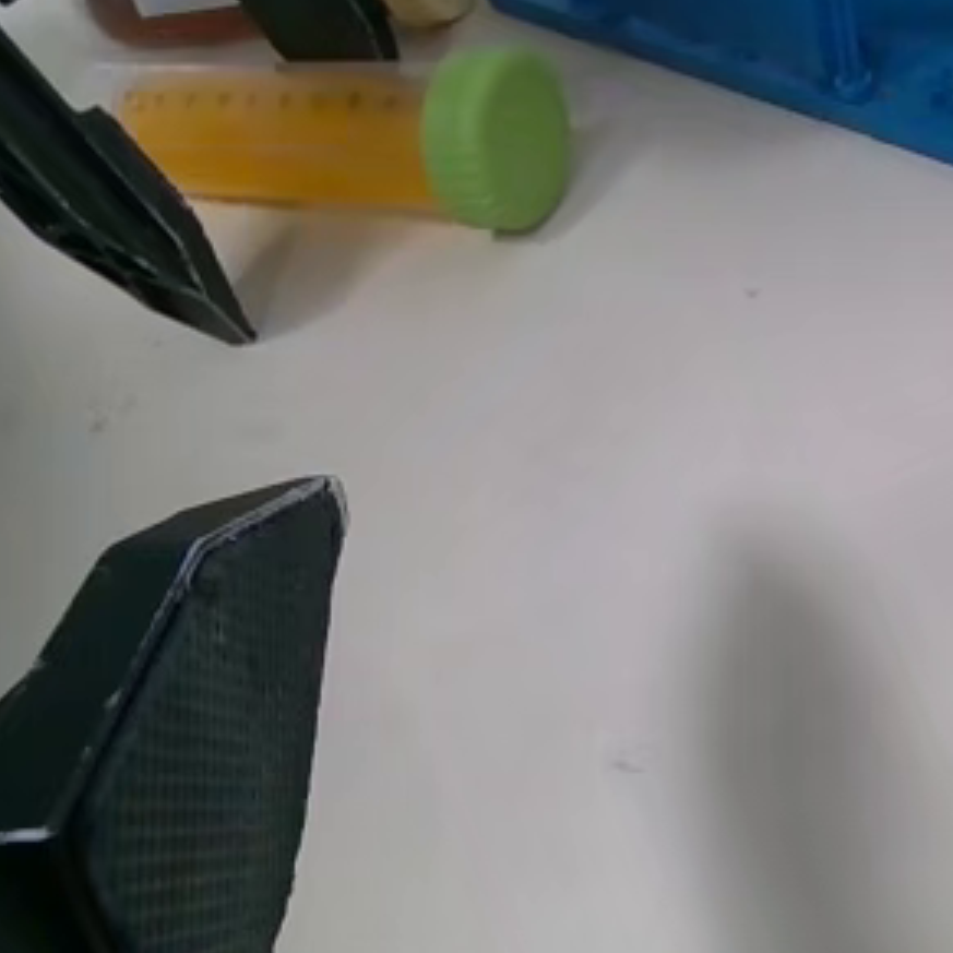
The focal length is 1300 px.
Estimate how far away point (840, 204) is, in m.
0.229
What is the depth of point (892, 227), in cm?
22.2
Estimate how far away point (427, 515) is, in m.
0.204
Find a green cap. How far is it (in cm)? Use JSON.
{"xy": [499, 135], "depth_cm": 23.0}
